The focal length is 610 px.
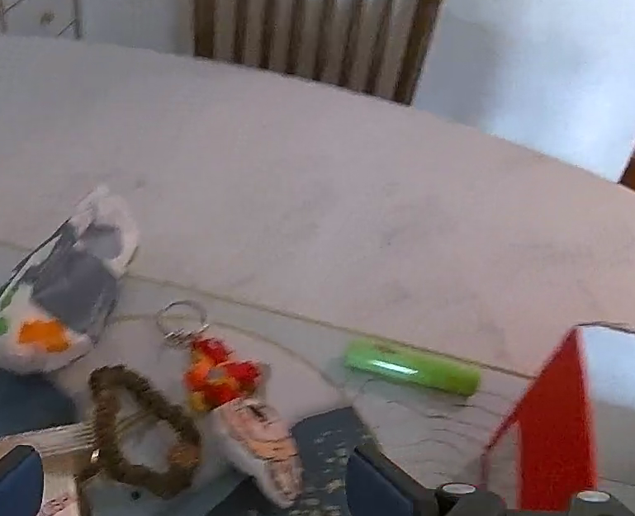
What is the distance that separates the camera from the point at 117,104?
552 millimetres

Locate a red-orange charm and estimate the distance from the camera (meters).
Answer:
(219, 370), 0.317 meters

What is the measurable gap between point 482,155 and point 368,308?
0.262 m

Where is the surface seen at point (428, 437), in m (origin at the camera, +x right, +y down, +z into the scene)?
(0.063, 0.097, 0.325)

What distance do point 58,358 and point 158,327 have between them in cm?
7.0

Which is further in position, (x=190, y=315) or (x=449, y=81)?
(x=449, y=81)

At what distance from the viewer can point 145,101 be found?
56.7 cm

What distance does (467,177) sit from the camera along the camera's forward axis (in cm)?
54.9

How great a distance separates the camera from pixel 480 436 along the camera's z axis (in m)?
0.332

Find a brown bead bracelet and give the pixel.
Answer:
(140, 432)

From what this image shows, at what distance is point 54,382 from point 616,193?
54.8 centimetres

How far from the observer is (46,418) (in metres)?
0.281

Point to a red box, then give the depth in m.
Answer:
[557,428], 0.238 m

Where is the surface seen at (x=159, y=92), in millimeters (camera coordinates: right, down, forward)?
(-152, -167, 583)

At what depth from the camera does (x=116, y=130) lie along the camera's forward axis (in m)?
0.513

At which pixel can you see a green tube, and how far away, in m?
(413, 370), 0.349 m

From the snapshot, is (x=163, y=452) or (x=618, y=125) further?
(x=618, y=125)

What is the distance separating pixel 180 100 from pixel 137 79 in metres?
0.063

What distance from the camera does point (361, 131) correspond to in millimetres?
582

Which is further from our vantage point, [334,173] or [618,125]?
[618,125]

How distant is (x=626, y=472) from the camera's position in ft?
0.900
